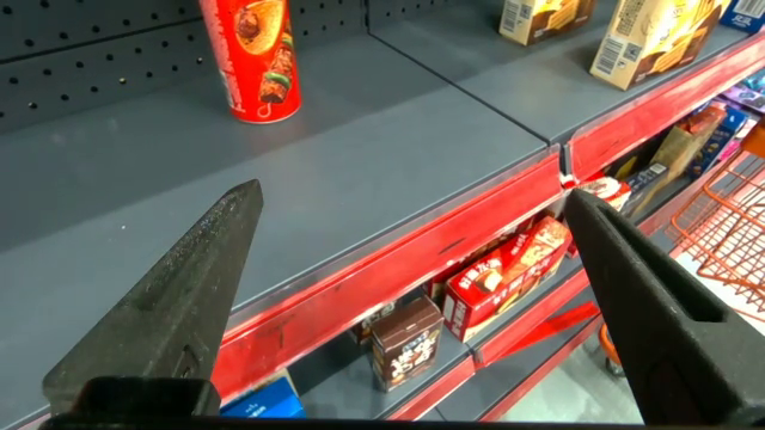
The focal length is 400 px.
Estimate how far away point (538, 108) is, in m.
0.367
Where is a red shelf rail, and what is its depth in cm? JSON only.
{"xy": [610, 136], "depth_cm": 35.8}
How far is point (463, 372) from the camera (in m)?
0.635
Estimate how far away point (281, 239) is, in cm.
25.9
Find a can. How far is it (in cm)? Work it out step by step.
Location: (248, 24)
Edges: (218, 64), (295, 52)
Span in pixels = √((295 - 218)² + (64 - 52)²) = 78 px
Physical span ≈ 6.1 cm
Distance from the camera = focal length × physical span / span in pixels = 400 × 6.1 / 78 = 31.3 cm
